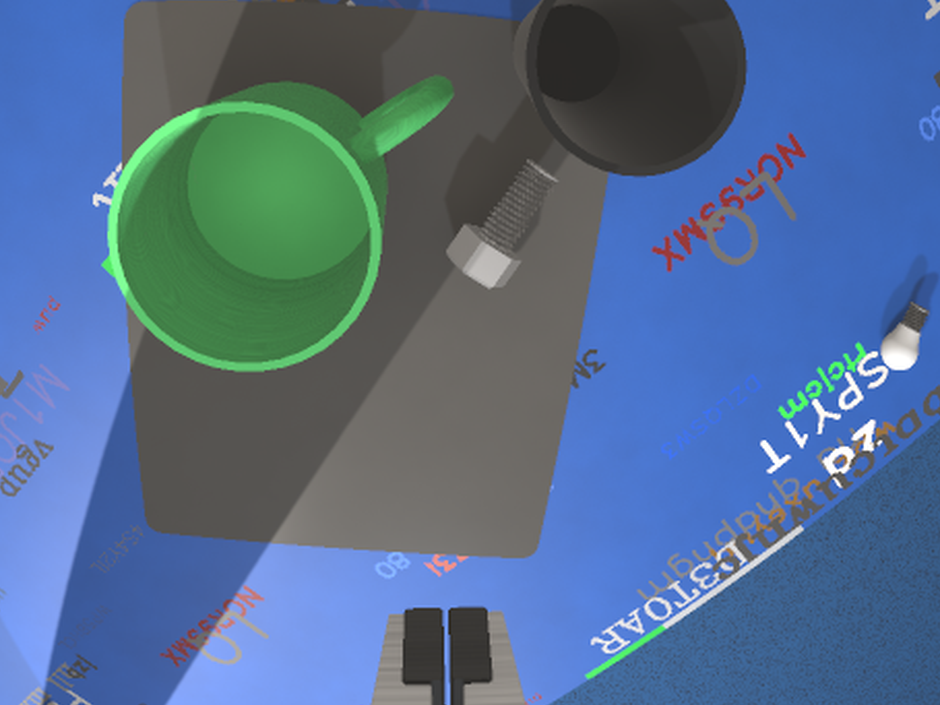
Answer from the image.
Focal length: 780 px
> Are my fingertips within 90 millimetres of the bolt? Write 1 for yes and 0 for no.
0
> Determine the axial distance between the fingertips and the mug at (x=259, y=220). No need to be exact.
Roughly 227 millimetres
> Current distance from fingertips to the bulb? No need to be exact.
Roughly 325 millimetres
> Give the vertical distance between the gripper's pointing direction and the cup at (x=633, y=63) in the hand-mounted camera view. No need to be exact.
77 millimetres up
